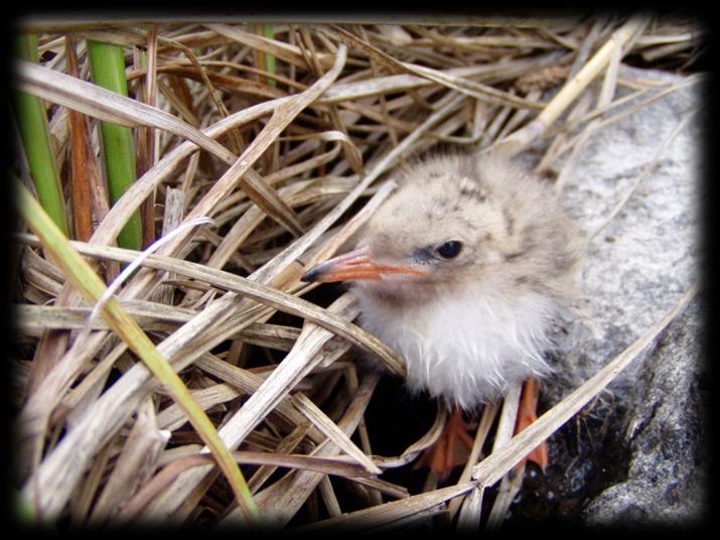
For my lab report, what is the width of the tern chick? Answer in cm.

6.0

